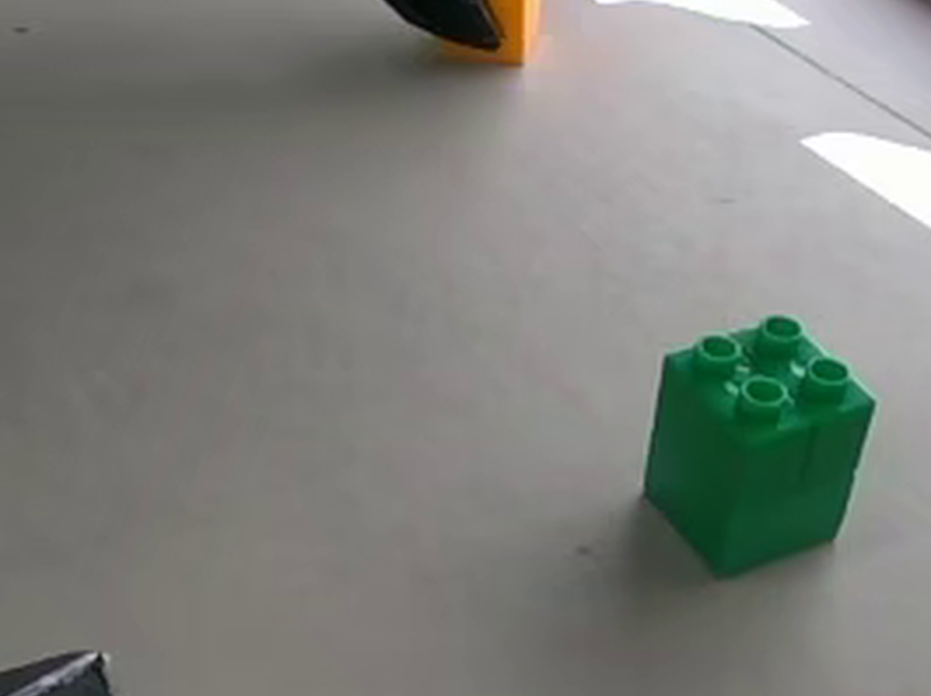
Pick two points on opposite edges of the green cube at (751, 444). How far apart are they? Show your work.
Physical size ≈ 4.1 cm
Endpoints: (656, 428), (856, 462)
Apparent size = √((856 − 656)² + (462 − 428)²) = 203 px
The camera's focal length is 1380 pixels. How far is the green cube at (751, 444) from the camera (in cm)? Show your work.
Depth = focal length × physical size / apparent size = 1380 × 4.1 / 203 = 27.9 cm
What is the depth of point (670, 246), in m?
0.382
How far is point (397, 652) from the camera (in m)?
0.269
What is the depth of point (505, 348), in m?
0.343
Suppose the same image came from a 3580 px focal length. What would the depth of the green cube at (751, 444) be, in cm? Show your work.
Depth = focal length × physical size / apparent size = 3580 × 4.1 / 203 = 72.3 cm
